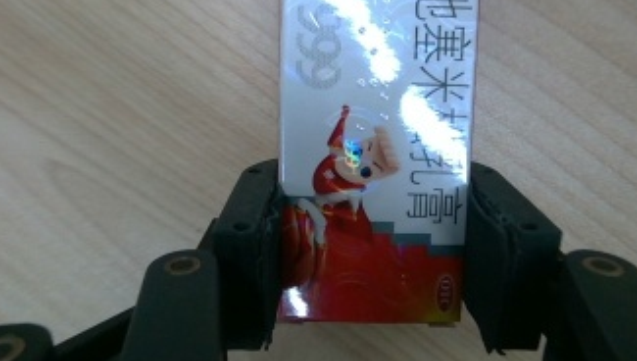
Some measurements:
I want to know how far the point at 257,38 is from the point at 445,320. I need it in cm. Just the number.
8.6
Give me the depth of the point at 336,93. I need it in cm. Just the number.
7.9
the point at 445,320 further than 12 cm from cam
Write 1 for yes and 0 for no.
0
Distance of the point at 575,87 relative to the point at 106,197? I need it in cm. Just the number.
13.7
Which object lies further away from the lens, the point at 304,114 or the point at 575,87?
point at 575,87
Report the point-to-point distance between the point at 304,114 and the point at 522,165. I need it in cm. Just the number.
7.1
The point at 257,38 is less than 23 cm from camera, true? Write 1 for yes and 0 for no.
1
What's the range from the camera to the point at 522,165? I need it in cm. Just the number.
11.8
